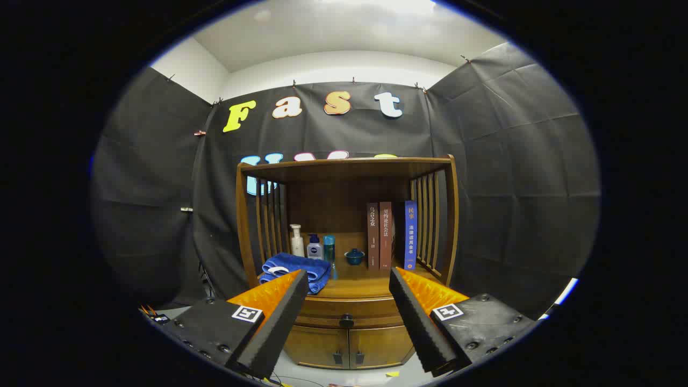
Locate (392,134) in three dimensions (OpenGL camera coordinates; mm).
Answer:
(314, 538, -1132)

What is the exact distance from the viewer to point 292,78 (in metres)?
1.172

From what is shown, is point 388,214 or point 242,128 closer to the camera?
point 388,214

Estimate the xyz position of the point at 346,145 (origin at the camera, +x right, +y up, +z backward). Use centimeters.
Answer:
(-1.1, 41.8, -112.1)

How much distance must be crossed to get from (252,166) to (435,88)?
60.35 inches

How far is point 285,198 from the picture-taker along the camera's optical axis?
0.710 metres

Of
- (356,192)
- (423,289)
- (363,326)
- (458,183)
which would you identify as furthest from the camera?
(458,183)

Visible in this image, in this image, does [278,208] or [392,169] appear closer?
[392,169]

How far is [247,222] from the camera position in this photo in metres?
0.409

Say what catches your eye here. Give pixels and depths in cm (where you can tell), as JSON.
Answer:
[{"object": "wooden countertop", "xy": [360, 285], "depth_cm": 45.2}, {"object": "brown wooden cabinet", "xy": [346, 344]}, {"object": "curved wooden drawer", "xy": [344, 308], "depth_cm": 36.6}]

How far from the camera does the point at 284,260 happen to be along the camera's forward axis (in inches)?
19.28

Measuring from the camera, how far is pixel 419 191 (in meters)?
0.596

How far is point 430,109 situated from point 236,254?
78.02 inches

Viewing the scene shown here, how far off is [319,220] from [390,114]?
103.7 centimetres

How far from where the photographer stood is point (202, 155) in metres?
1.012

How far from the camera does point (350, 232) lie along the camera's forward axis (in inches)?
28.39

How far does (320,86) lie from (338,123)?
0.493 m

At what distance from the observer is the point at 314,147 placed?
1.113 m
